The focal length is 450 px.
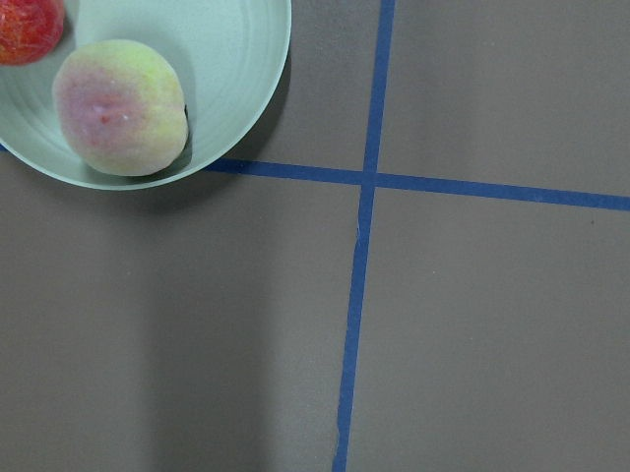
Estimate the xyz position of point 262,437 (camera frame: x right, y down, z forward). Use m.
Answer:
(-0.040, 0.153, 0.342)

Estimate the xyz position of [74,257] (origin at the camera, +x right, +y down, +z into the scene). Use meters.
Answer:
(-0.178, 0.017, 0.336)

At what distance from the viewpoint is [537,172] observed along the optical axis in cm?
33.5

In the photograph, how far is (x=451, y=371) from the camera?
13.43 inches

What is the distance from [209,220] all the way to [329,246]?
9.1 centimetres

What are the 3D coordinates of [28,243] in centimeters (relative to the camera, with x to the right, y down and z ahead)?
(-21.2, 0.7, 33.5)

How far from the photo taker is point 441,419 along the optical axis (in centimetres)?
34.3

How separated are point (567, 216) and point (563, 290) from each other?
0.181 feet

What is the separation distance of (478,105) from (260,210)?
0.18m

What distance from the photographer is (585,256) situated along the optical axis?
0.34 metres

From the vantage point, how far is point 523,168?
0.34 meters

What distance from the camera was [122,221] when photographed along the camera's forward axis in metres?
0.34

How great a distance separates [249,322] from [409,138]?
180mm

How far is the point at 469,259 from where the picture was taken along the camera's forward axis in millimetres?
337

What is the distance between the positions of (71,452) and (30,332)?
9.6 cm

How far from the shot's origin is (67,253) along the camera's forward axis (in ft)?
1.10

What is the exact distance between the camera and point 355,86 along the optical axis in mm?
331

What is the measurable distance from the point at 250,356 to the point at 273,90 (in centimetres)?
19.2
